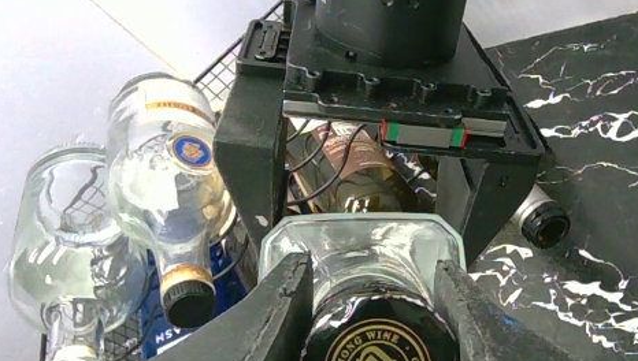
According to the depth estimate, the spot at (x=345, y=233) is 7 in from the camera.
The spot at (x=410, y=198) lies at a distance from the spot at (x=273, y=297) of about 13 in.
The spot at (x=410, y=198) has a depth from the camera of 17 in.
